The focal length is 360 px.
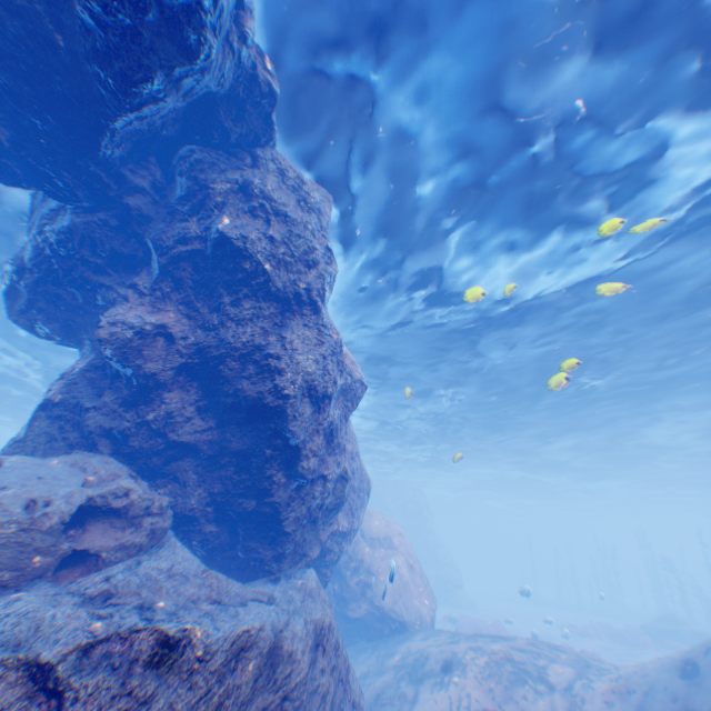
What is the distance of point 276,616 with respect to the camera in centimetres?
569

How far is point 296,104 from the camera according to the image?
7875 millimetres

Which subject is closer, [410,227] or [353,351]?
[410,227]

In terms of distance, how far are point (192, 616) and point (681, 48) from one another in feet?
41.3

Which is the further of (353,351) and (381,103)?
(353,351)

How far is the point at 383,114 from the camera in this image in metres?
7.95

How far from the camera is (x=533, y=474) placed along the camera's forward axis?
3891 cm

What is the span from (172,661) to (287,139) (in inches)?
386

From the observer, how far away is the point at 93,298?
7898 millimetres

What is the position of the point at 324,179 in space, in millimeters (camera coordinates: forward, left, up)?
(9414, 809, 4663)

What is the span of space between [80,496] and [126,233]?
5.11 metres

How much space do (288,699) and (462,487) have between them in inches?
1860

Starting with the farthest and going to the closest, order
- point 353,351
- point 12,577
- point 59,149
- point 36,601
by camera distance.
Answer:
1. point 353,351
2. point 59,149
3. point 12,577
4. point 36,601

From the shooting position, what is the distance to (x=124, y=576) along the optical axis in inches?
216

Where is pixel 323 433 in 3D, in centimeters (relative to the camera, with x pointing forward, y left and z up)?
(828, 74, -182)

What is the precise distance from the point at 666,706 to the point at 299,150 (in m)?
13.9

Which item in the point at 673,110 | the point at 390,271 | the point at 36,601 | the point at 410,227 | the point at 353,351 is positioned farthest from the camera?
the point at 353,351

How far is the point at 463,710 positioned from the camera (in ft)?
26.2

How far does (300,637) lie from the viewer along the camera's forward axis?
5.90m

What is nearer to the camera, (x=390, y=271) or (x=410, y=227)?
(x=410, y=227)

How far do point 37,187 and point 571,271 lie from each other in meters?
14.3

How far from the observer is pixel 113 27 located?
427cm

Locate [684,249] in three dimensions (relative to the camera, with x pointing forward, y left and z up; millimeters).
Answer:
(10727, -9939, 3201)
